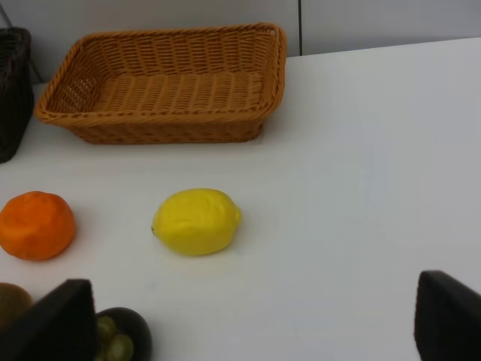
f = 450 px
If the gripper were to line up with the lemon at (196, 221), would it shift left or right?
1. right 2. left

2

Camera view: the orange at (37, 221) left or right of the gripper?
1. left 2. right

1

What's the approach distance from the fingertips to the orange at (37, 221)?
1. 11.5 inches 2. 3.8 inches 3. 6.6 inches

1

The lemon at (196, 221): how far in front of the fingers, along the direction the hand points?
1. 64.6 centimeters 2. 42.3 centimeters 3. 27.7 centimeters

3

